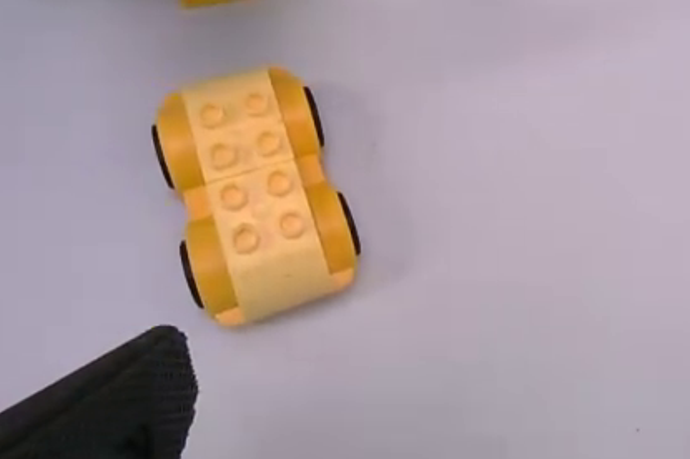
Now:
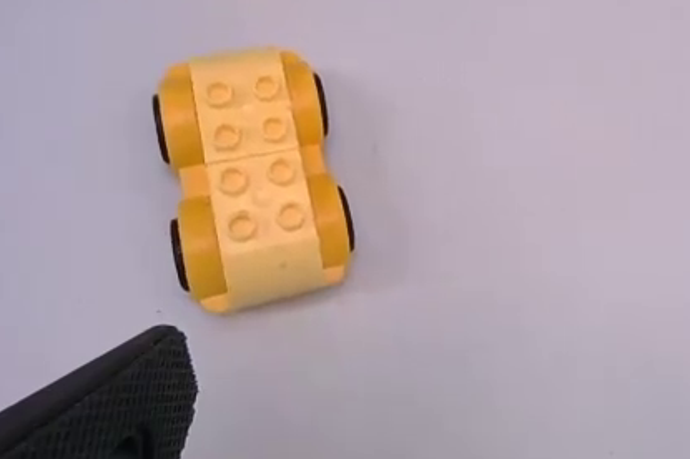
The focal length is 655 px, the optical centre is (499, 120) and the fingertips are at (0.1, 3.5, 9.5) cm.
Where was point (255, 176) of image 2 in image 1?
[253, 190]
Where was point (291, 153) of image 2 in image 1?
[287, 164]
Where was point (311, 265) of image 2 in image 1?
[317, 271]
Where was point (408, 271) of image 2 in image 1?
[413, 272]
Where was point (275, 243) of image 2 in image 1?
[278, 252]
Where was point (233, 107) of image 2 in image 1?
[226, 126]
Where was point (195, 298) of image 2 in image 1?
[209, 314]
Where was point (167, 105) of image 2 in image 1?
[165, 134]
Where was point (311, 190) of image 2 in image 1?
[310, 198]
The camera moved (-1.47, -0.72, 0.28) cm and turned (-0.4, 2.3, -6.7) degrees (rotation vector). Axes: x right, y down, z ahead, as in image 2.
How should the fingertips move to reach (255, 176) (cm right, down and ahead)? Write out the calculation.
Same point in image 1: (253, 190)
Lens distortion: small
With the camera's turn undone = (253, 190) rotated by (0.4, -2.3, 6.7) degrees = (216, 155)
Shift in x = 216 - 255 = -39 px
Pixels from centre = 216 - 499 = -283 px
Depth = (focal length * move right - pixels from centre * move ahead) / shift = (655 * (-1.47) - (-283) * 0.28) / (-39) = (-962.85 - (-79.24)) / (-39) = -883.61 / (-39) = 22.7 cm
Right of the camera = (x - centre x) * depth / focal length = (255 - 499) * 22.7 / 655 = -8.5 cm
Down from the camera = (y - centre y) * depth / focal length = (176 - 120) * 22.7 / 655 = 1.9 cm
Offset = (right, down, depth) - fingertips = (-8.5, 1.9, 22.7) - (0.1, 3.5, 9.5) = (-8.6, -1.6, 13.2) cm
Would closing now pinch that exact spot? no
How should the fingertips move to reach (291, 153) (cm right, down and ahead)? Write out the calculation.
Same point in image 1: (287, 164)
Lens distortion: small
With the camera's turn undone = (287, 164) rotated by (0.4, -2.3, 6.7) degrees = (254, 133)
Shift in x = 254 - 291 = -37 px
Pixels from centre = 254 - 499 = -245 px
Depth = (focal length * move right - pixels from centre * move ahead) / shift = (655 * (-1.47) - (-245) * 0.28) / (-37) = (-962.85 - (-68.6)) / (-37) = -894.25 / (-37) = 24.2 cm
Right of the camera = (x - centre x) * depth / focal length = (291 - 499) * 24.2 / 655 = -7.7 cm
Down from the camera = (y - centre y) * depth / focal length = (153 - 120) * 24.2 / 655 = 1.2 cm
Offset = (right, down, depth) - fingertips = (-7.7, 1.2, 24.2) - (0.1, 3.5, 9.5) = (-7.8, -2.3, 14.7) cm
Would closing now pinch that exact spot? no
